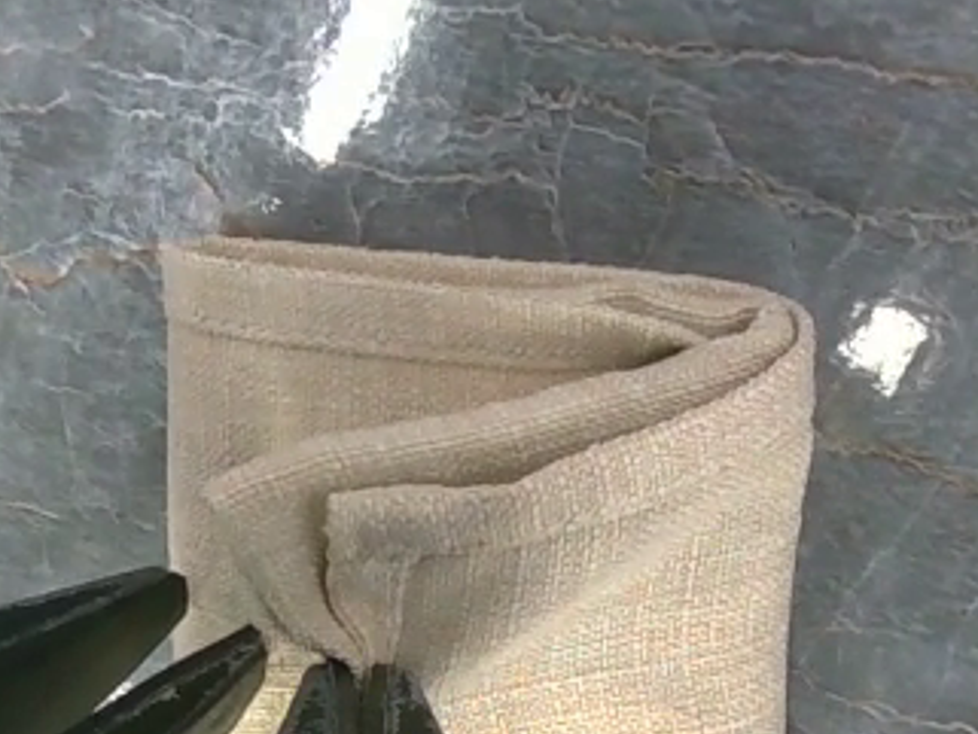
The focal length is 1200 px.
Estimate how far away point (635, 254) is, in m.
0.16
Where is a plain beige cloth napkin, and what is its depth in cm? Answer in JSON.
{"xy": [513, 479], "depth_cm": 14.1}
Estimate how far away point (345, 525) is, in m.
0.14
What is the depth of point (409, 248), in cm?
16.6
